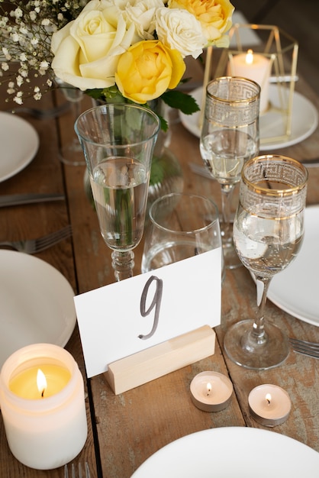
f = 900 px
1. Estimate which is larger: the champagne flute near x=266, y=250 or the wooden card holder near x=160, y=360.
The champagne flute comes out bigger.
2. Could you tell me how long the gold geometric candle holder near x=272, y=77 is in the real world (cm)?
It's about 17.7 centimeters long.
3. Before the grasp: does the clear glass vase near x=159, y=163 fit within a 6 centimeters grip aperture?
nope
